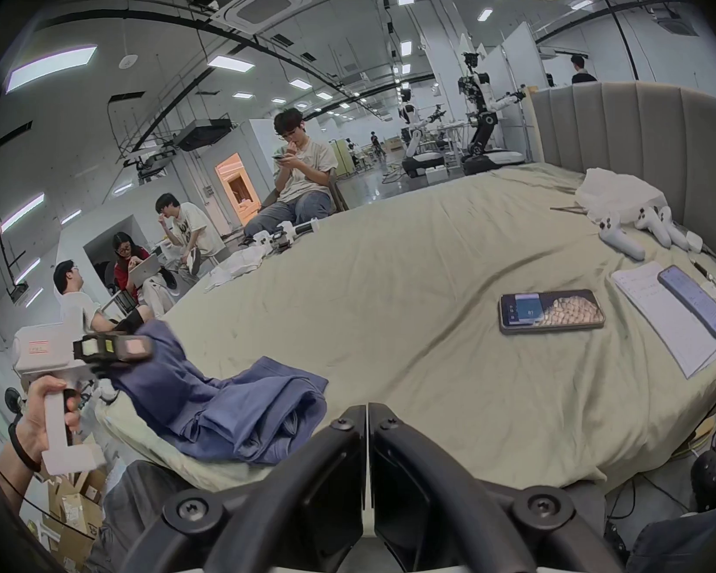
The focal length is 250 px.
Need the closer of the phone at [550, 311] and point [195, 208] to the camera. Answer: phone at [550, 311]
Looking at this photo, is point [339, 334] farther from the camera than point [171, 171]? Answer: No
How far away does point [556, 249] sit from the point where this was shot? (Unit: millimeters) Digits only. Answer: 369
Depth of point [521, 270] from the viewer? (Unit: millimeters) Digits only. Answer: 366
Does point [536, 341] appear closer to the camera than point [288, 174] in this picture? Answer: Yes
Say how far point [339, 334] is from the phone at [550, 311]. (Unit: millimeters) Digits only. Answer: 331
